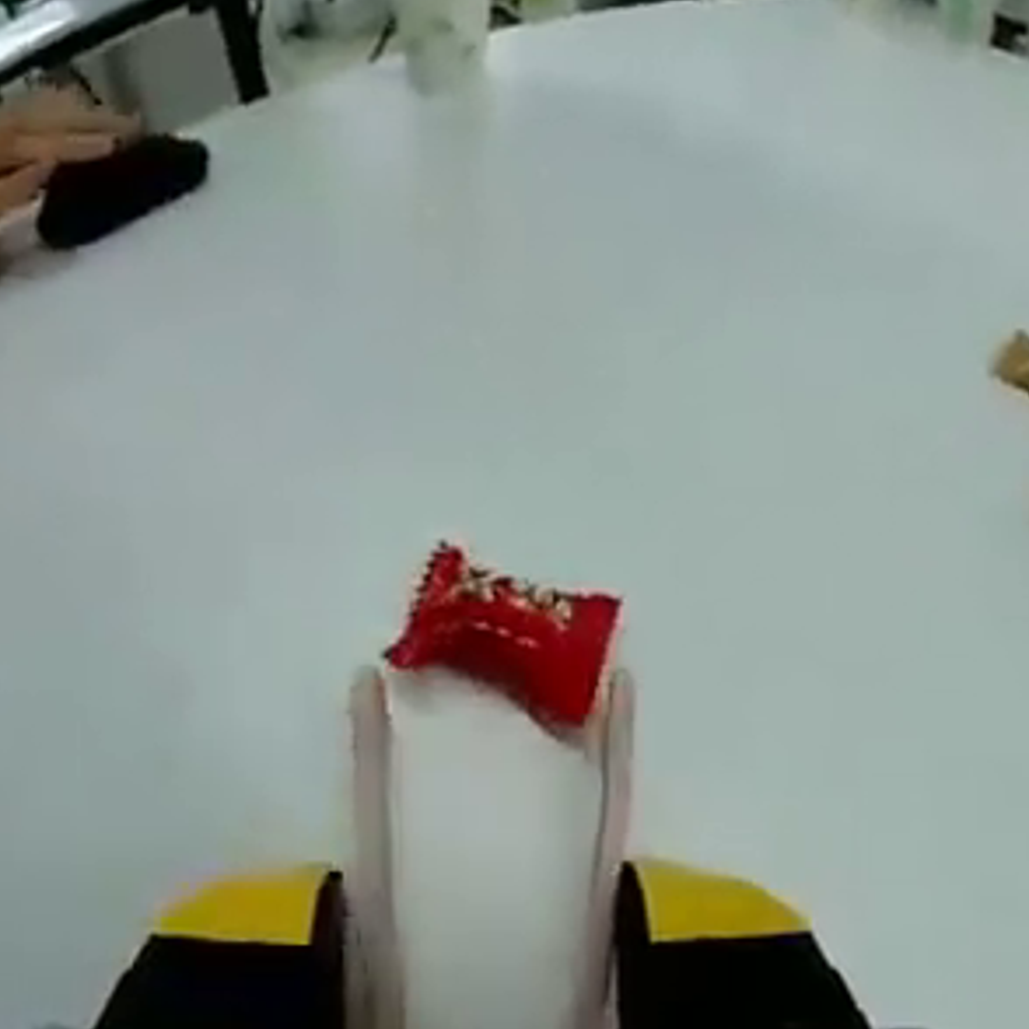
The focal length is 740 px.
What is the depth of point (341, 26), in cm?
348.0
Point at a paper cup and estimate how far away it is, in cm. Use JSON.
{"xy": [439, 8], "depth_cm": 38.5}
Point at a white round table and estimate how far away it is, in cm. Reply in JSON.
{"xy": [750, 323], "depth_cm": 22.7}
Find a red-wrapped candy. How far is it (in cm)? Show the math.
Location: (505, 631)
Opposite edges: (415, 596), (603, 672)
Apparent size = √((603 - 415)² + (672 - 596)²) = 203 px
Actual size ≈ 4.2 cm
Depth = focal length × actual size / apparent size = 740 × 4.2 / 203 = 15.3 cm
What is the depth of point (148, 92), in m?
2.130
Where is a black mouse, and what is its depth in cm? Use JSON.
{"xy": [113, 183], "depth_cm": 31.8}
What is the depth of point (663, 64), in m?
0.439
